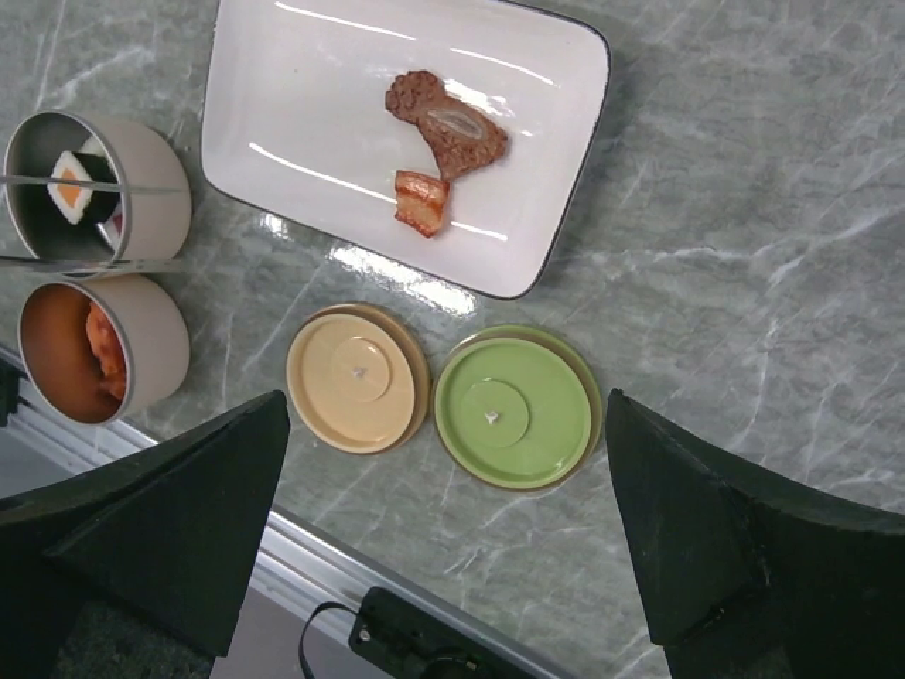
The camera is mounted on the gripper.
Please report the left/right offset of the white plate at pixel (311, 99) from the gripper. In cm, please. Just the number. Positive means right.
-9.6
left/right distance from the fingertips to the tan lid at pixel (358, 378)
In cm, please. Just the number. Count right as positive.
-7.1
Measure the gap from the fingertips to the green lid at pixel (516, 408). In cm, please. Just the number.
22.2
